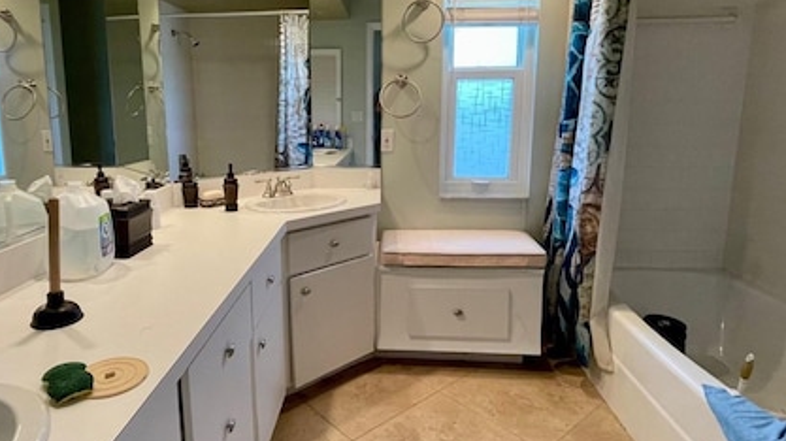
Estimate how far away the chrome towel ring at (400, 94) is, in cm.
243.2
